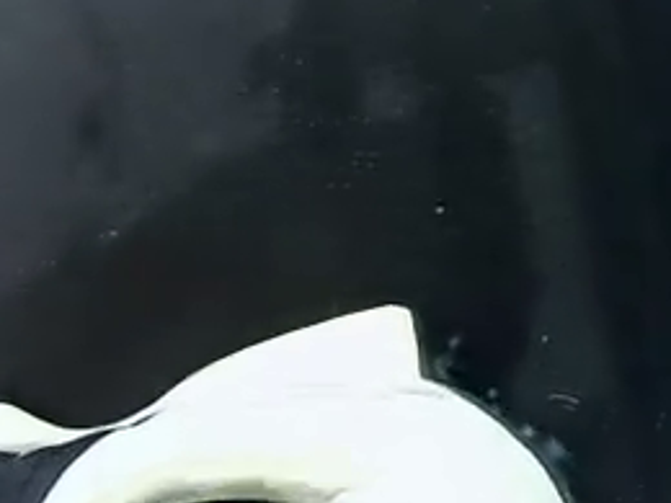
* **real distance pixel (287, 47) to pixel (473, 161) (centimetres):** 8
* **true distance pixel (615, 313) to pixel (445, 228) (centimetres):** 6
* **depth to pixel (287, 47) (centimetres):** 18
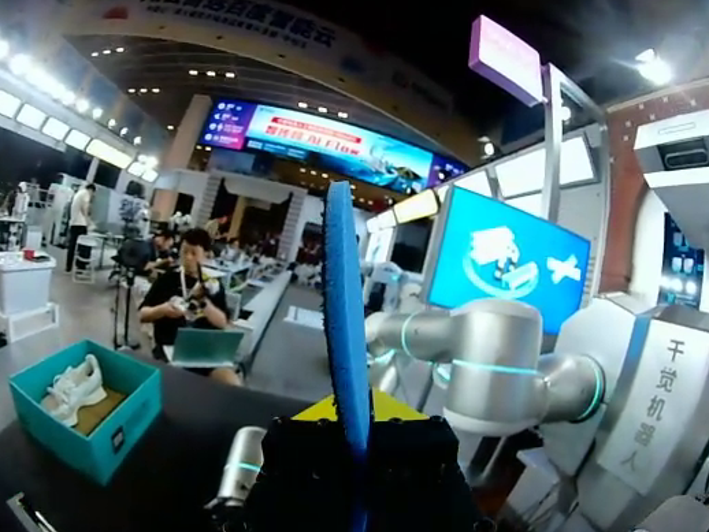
* **real distance pixel (530, 346) to pixel (449, 136) (centimetres):** 598
* **true distance pixel (271, 151) to pixel (158, 107) (centimetres):** 373
* **depth to pixel (449, 136) (centimetres):** 531
